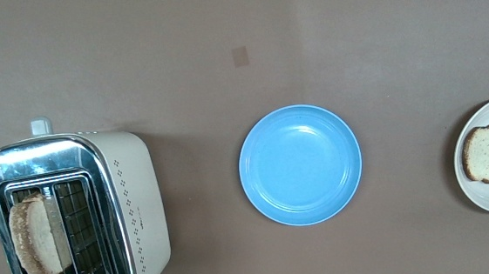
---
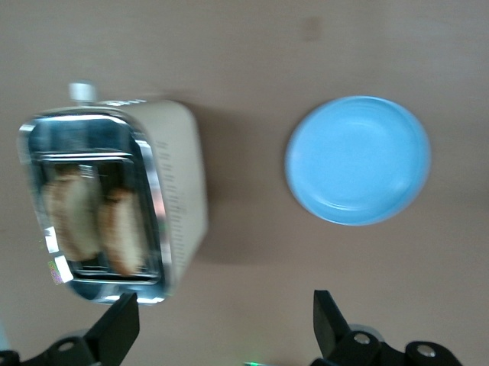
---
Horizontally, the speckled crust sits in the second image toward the left.
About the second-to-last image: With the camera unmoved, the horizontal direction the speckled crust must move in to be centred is right.
